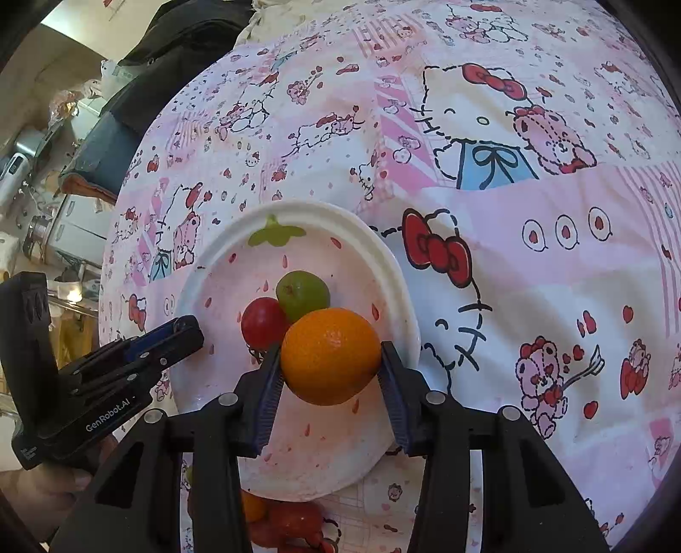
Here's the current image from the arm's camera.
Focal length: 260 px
(1) Compute the position of the orange citrus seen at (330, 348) relative to the camera in centimetres. Axis convention: x right, y down, z forward.
Solution: (0.0, 2.4, 9.6)
